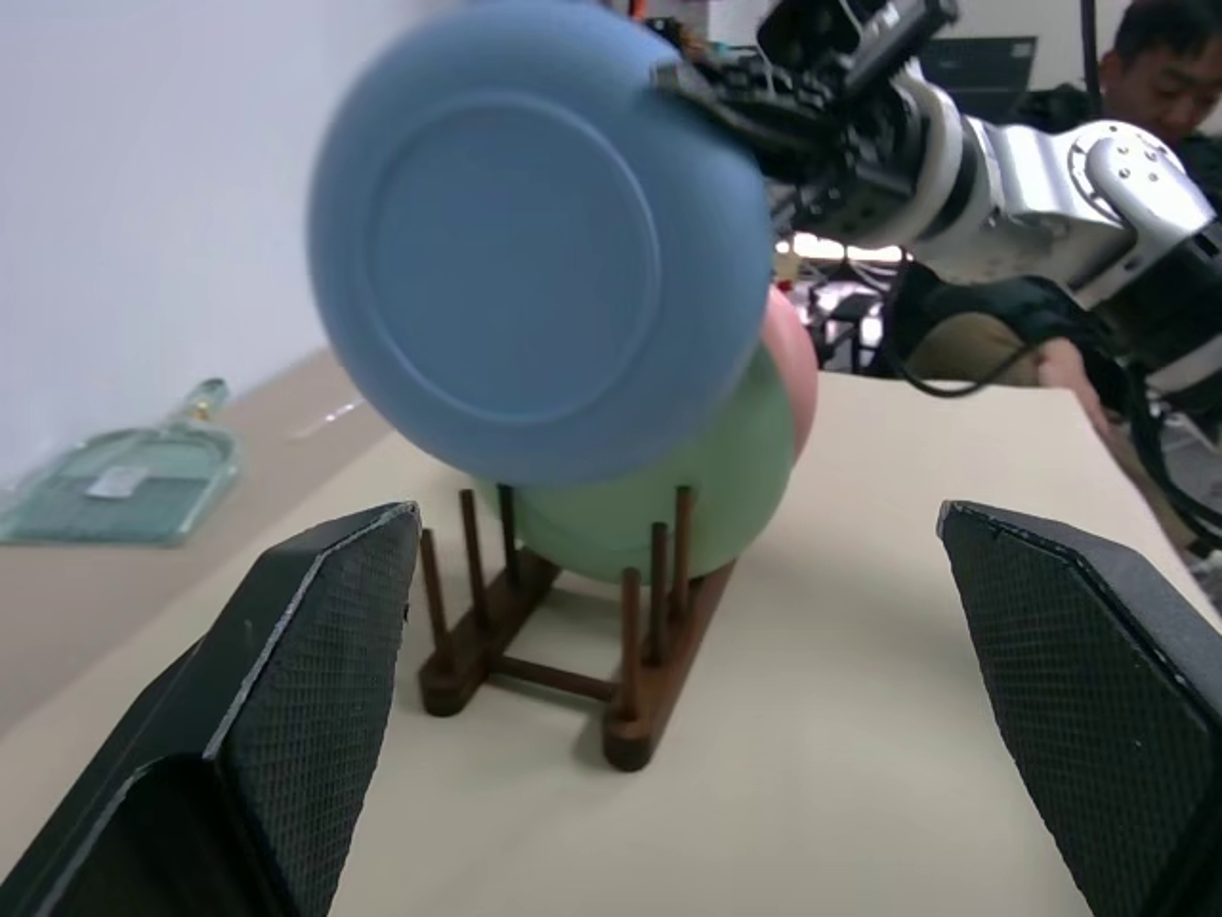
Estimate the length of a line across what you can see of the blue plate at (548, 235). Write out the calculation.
Actual span ≈ 12.8 cm
Endpoints: (353, 376), (703, 124)
Span in the image = √((703 − 353)² + (376 − 124)²) = 431 px
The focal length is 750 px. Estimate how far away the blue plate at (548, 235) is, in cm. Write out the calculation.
Distance = focal length × actual span ÷ span in the image = 750 × 12.8 ÷ 431 = 22.3 cm
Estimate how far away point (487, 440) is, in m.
0.237
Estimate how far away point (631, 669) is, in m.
0.322
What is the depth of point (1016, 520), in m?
0.091
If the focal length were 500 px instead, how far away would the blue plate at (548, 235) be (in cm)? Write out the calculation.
Distance = focal length × actual span ÷ span in the image = 500 × 12.8 ÷ 431 = 14.8 cm
